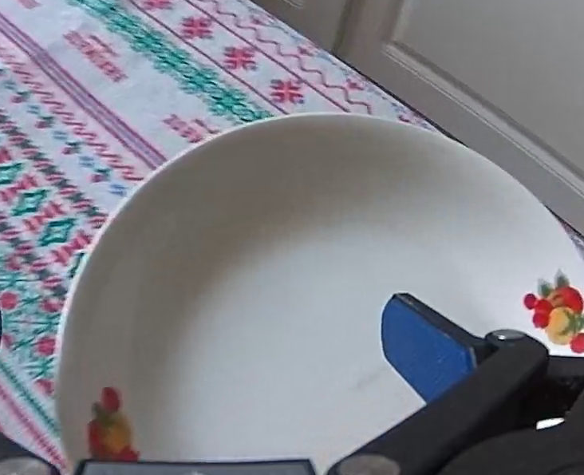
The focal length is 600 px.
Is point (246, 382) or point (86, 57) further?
point (86, 57)

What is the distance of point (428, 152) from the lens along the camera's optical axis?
21.6cm

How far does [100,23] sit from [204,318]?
0.158 metres

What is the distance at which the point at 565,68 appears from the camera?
2.251ft

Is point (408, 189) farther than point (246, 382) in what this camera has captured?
Yes

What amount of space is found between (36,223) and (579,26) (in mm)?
665

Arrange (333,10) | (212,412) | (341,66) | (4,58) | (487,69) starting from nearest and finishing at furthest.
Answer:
1. (212,412)
2. (4,58)
3. (341,66)
4. (487,69)
5. (333,10)

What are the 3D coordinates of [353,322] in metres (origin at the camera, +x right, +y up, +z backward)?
(0.022, -0.029, -0.206)

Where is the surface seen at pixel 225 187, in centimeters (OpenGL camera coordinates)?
(-2.2, 1.7, -19.9)

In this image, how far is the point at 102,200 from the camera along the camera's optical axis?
0.710 ft

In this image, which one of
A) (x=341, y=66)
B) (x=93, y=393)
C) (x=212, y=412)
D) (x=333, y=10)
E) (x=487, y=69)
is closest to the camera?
(x=93, y=393)

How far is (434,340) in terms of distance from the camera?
0.123m

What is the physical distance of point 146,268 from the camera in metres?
0.182

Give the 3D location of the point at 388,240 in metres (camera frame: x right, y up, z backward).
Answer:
(0.036, -0.002, -0.220)

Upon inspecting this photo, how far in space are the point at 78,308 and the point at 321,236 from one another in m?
0.092

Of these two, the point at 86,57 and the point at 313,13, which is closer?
the point at 86,57

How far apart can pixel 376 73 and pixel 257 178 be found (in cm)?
74.2

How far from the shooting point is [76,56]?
25.0 centimetres

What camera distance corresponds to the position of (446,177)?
0.711ft

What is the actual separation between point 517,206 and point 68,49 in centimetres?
20.6

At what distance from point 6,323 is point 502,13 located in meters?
0.698

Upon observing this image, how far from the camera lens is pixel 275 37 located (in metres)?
0.276

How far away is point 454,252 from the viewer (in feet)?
0.718
